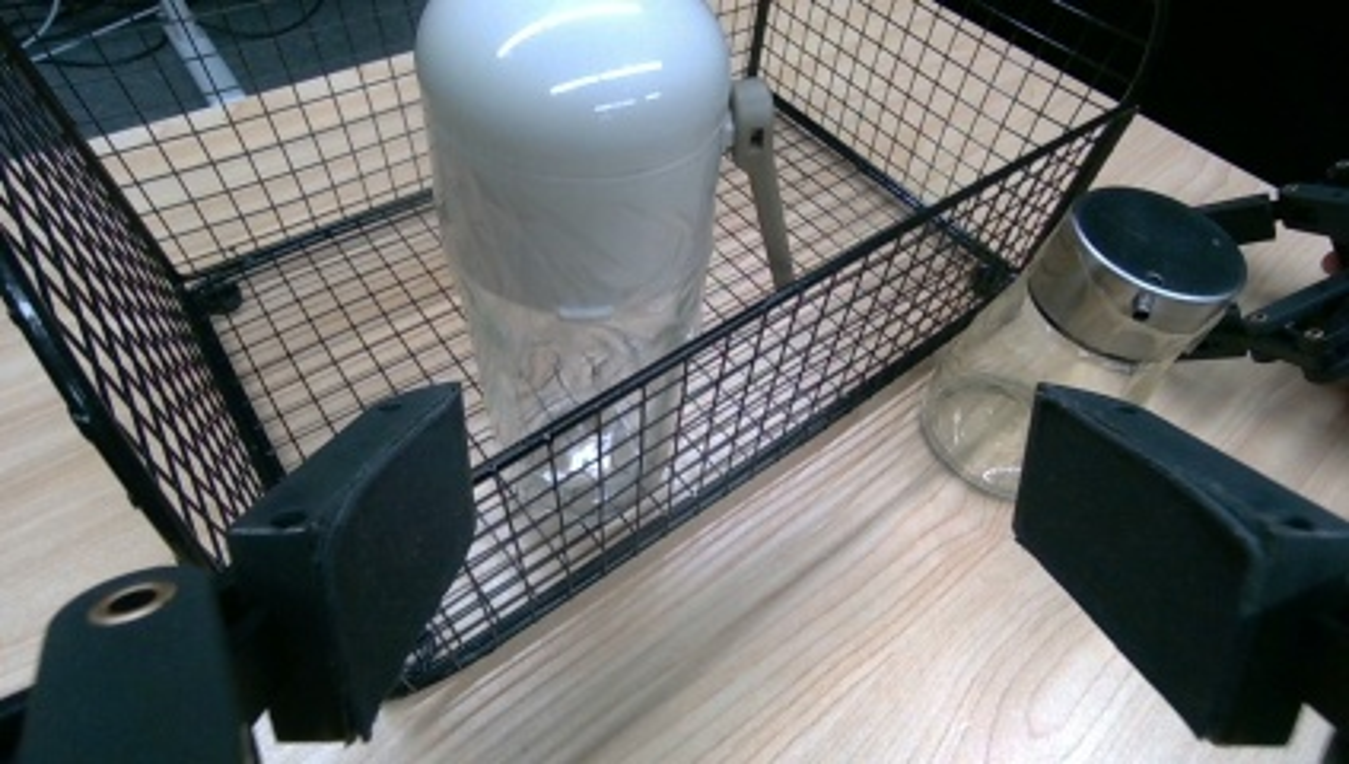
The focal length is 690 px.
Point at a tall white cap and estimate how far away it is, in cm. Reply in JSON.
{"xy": [571, 103], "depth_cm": 11.1}
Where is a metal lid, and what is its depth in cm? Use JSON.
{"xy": [1099, 319], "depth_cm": 19.8}
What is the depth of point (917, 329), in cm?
30.6
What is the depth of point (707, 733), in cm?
20.9
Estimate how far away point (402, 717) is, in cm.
20.4
